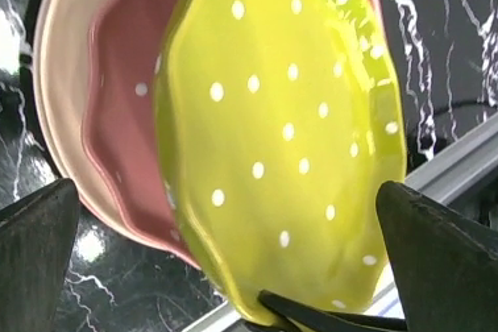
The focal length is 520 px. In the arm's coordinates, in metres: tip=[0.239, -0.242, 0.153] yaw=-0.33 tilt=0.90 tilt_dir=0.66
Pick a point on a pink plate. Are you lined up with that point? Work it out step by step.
Pink plate: at (128, 30)
Spot straight below the gripper: (155, 159)
Offset right in the image ≈ 0.016 m (measured parallel to the ground, though from here the point appears left of the landing spot)
Offset up in the image ≈ 0.048 m
Image right, in the arm's axes = (cos(yaw), sin(yaw)) = (cos(-0.33), sin(-0.33)) = (0.946, -0.324)
Image up, in the arm's axes = (-sin(yaw), cos(yaw)) = (0.324, 0.946)
Move = offset right * image right + offset up * image up = 0.016 * (0.946, -0.324) + 0.048 * (0.324, 0.946) = (0.031, 0.040) m
New position = tip + move = (0.239, -0.242) + (0.031, 0.040) = (0.270, -0.202) m
Distance to move = sqrt(0.031^2 + 0.040^2) = 0.051 m
Lined up (within 0.02 m)? 0.051 >= 0.02, so no
